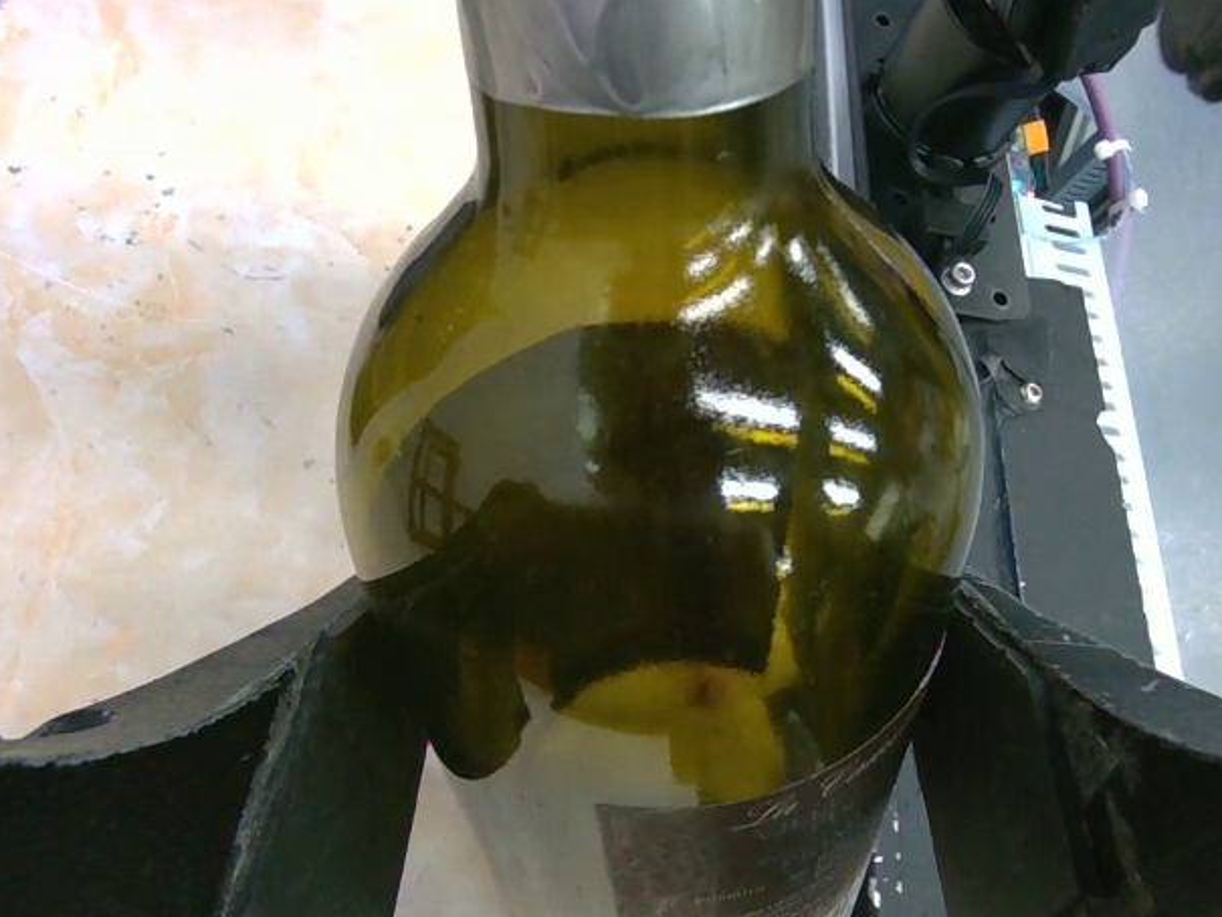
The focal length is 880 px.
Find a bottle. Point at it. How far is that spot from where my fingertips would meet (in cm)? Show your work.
Where the fingertips would meet: pixel (670, 562), depth ≈ 14.9 cm
Bottle: pixel (659, 439), depth ≈ 7.6 cm
Forward = object depth - fingertip depth = 7.6 - 14.9 = -7.3 cm
Right of the fingertips ≈ -0.1 cm
Down from the fingertips ≈ -2.0 cm
Straight-line distance = √(forward² + right² + down²) = √((-7.3)² + (-0.1)² + (-2.0)²) = 7.6 cm
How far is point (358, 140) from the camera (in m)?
0.31
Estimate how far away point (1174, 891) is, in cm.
6.5
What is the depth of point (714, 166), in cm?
7.1
